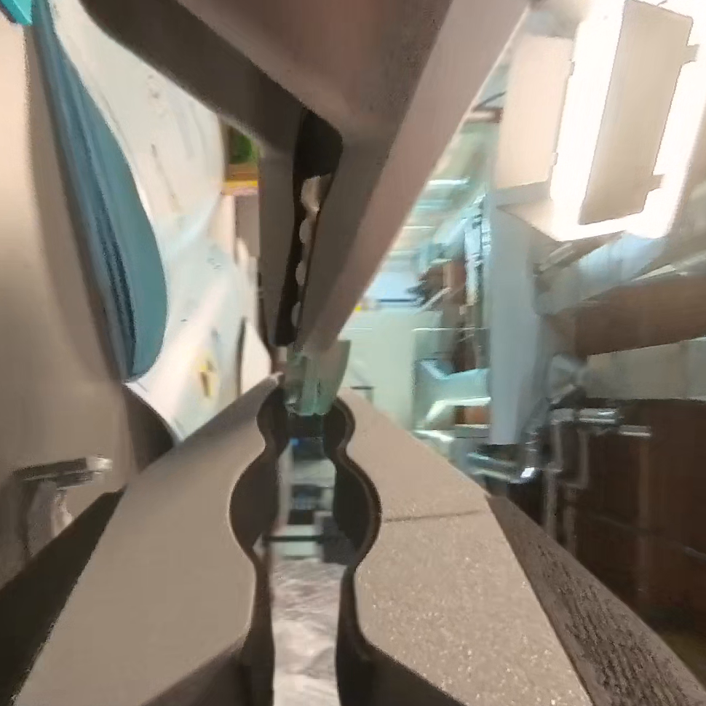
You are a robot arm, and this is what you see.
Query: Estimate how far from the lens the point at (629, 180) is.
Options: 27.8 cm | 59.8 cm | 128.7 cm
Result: 59.8 cm
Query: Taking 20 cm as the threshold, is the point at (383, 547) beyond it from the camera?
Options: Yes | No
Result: No
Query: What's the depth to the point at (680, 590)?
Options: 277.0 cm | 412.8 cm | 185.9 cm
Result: 412.8 cm
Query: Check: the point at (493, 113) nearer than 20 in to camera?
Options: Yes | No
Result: No
